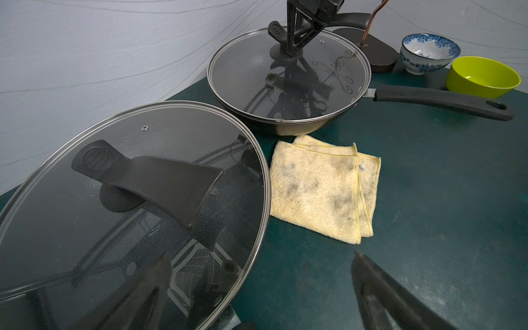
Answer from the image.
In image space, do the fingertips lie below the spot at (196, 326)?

No.

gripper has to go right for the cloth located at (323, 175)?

Yes.

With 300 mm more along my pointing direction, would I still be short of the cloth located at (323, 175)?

No.

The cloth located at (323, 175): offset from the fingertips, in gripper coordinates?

103 mm to the right, 72 mm down, 202 mm forward.

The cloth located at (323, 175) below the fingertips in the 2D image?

No.

